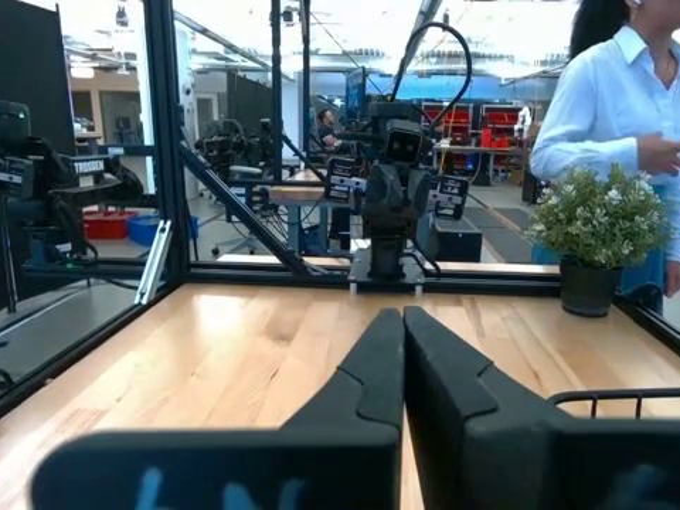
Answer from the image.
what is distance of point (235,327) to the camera 24.4 in
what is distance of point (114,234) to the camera 152.0 in
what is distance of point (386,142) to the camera 24.3 in
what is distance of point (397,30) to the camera 168.3 in
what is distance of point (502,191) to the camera 201.6 in
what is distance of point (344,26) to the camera 168.0 in
